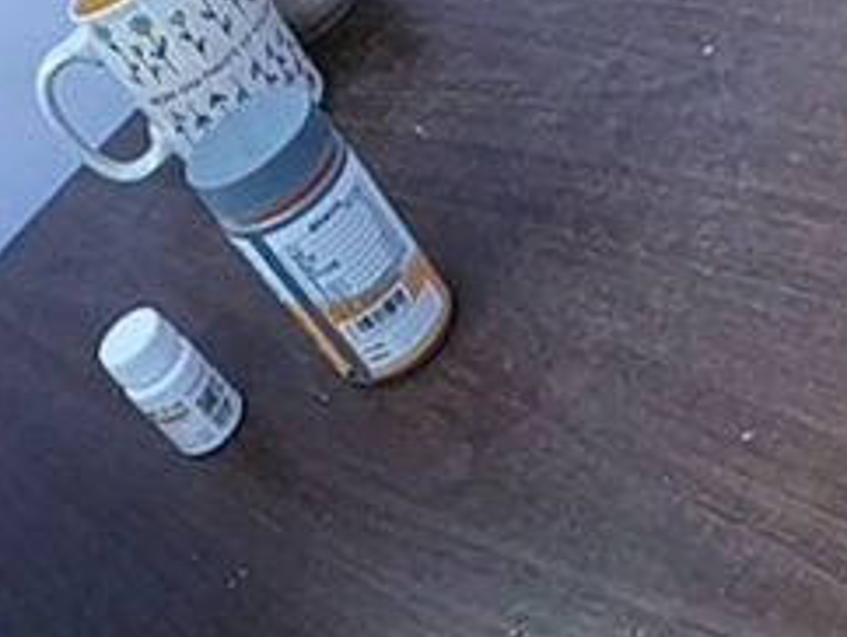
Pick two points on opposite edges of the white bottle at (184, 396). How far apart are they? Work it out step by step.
Physical size ≈ 6.5 cm
Opposite edges: (114, 326), (228, 440)
Size in the image = √((228 - 114)² + (440 - 326)²) = 161 px
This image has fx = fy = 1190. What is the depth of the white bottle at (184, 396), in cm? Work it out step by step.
Depth = focal length × physical size / size in the image = 1190 × 6.5 / 161 = 48.0 cm
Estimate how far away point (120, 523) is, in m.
0.473
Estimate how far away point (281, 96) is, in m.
0.401
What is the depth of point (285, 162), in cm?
38.1
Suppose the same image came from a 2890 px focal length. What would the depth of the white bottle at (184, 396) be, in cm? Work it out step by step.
Depth = focal length × physical size / size in the image = 2890 × 6.5 / 161 = 116.7 cm
